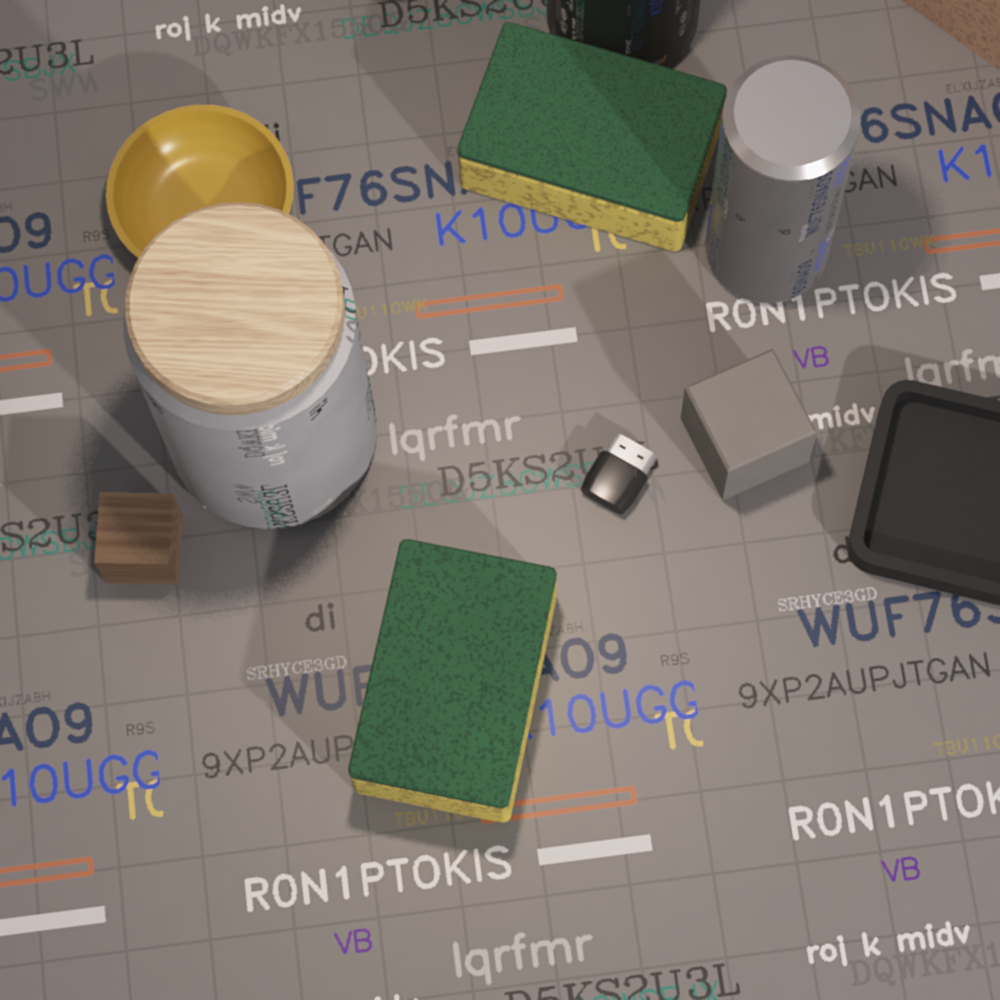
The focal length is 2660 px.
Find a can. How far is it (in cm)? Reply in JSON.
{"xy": [780, 177], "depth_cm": 101.7}
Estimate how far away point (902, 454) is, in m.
1.117
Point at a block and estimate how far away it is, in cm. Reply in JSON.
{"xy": [747, 424], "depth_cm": 108.2}
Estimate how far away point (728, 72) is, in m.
1.175
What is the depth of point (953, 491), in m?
1.111
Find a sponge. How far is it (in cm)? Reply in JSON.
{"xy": [453, 680], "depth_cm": 105.7}
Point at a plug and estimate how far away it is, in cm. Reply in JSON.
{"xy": [618, 474], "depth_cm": 110.7}
